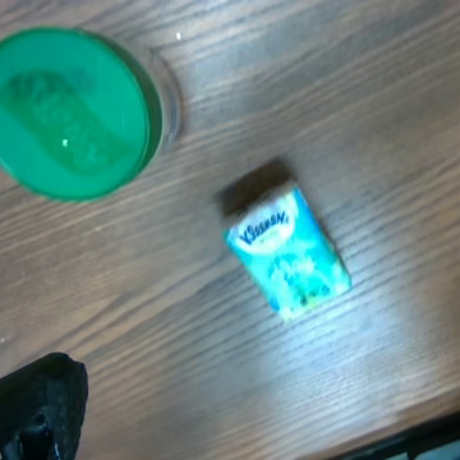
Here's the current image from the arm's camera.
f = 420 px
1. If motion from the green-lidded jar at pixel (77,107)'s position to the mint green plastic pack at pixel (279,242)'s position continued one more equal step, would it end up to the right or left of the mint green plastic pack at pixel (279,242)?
right
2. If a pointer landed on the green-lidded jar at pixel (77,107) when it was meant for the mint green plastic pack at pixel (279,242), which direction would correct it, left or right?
right
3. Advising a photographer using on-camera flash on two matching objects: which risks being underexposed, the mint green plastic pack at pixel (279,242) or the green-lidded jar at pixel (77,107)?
the mint green plastic pack
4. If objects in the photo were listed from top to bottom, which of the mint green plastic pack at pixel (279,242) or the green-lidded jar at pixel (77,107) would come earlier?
the green-lidded jar
